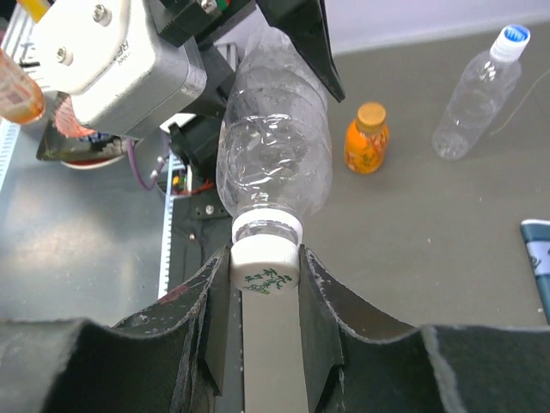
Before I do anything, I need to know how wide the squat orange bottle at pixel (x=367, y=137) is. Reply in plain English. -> About 2.4 inches, judging by the image.
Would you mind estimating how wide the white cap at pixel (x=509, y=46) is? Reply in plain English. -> Around 1.2 inches across.
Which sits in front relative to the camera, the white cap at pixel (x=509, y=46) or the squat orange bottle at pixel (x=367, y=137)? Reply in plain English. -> Pretty sure it's the white cap.
